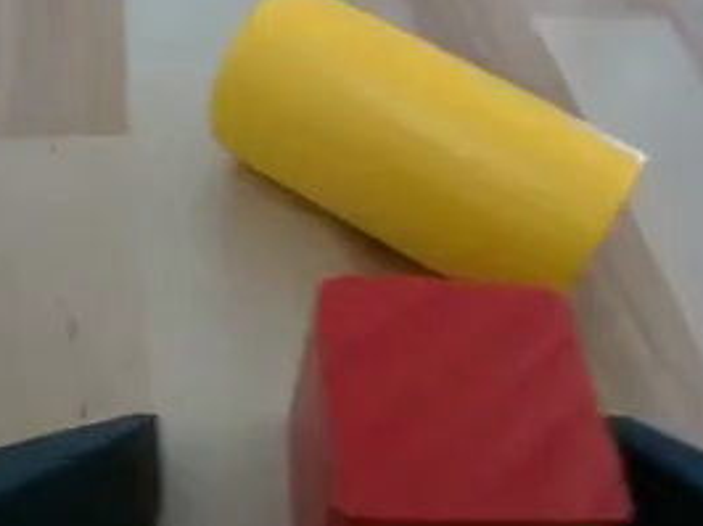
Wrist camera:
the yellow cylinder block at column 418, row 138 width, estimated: 2.9 centimeters
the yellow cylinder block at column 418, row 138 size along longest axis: 6.0 centimeters
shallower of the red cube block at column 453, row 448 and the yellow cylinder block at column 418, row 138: the red cube block
